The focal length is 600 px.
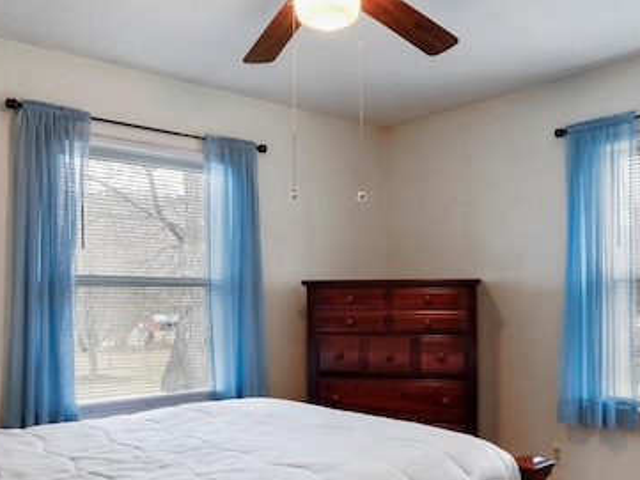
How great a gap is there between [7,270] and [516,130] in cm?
286

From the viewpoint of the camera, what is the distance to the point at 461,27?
283 centimetres

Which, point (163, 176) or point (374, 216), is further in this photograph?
point (374, 216)

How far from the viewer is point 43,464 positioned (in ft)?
5.23

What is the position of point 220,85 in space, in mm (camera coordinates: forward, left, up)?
(3591, 564, 868)

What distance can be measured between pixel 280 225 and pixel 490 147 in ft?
4.57

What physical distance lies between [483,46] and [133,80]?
182 centimetres

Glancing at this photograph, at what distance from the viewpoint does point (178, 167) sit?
3484mm

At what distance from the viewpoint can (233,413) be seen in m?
2.27

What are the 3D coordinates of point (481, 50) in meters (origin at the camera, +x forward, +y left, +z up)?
(3.07, -0.81, 0.93)

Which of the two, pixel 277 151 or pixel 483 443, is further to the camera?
pixel 277 151

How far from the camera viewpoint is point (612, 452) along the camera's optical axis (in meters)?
3.01

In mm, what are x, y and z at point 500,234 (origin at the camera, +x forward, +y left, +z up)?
(3653, -1112, 24)

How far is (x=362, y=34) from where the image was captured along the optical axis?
291 centimetres

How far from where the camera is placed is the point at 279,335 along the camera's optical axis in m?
3.77

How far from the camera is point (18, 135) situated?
9.64 feet

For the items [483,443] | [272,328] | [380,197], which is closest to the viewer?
[483,443]

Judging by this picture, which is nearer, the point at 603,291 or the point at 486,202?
the point at 603,291

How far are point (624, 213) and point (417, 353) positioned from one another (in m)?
1.30

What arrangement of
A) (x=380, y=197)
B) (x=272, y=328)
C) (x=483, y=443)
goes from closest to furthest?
(x=483, y=443), (x=272, y=328), (x=380, y=197)

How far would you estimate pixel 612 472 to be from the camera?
3.00 meters

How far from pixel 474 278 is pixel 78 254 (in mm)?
2215

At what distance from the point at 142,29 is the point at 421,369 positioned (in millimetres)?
2183
